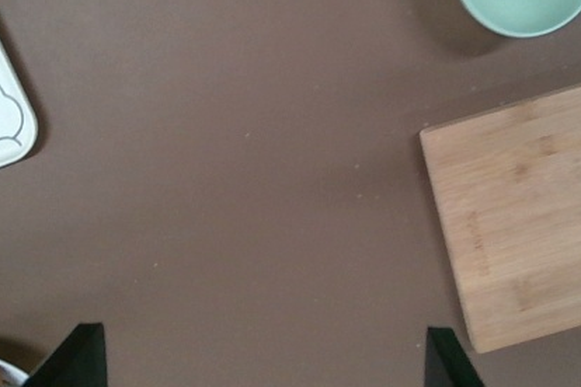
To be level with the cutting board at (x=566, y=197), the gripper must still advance 34.6 centimetres.
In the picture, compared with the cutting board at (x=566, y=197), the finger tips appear lower.
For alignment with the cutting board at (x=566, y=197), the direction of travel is right.
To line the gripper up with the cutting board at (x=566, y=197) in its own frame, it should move 26.1 centimetres to the right and 3.3 centimetres down.
